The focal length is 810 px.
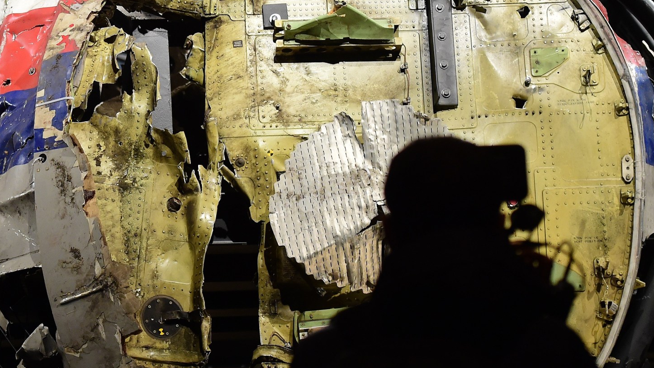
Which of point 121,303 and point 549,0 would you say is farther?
point 549,0

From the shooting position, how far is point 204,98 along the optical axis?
13.5ft

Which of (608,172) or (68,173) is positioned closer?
(68,173)

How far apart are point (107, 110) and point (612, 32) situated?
2.57 metres

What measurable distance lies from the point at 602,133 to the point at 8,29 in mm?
3020

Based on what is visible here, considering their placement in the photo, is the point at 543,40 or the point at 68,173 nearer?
the point at 68,173

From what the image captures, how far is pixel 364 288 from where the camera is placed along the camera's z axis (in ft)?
12.3

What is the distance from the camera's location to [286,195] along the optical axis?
3.78 metres

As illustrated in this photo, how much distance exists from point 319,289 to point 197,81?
119 cm

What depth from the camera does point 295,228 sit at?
3.74 metres

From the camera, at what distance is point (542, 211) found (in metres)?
4.02

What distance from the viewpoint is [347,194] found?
375 centimetres

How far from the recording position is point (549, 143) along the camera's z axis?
4121mm

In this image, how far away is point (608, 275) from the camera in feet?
13.3

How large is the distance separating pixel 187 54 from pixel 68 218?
108 centimetres

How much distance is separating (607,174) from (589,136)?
202 millimetres

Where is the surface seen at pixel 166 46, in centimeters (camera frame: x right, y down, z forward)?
(-81, -69, 402)

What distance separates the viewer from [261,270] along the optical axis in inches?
151

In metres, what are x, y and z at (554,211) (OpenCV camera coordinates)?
(1.10, 0.13, 4.05)

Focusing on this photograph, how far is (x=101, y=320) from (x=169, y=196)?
0.65 m

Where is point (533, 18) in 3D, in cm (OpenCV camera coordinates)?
(104, -84, 423)
